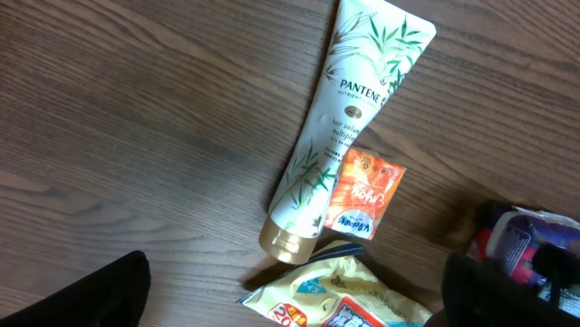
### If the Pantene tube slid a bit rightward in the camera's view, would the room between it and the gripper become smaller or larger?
larger

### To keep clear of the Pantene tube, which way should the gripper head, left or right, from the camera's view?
left

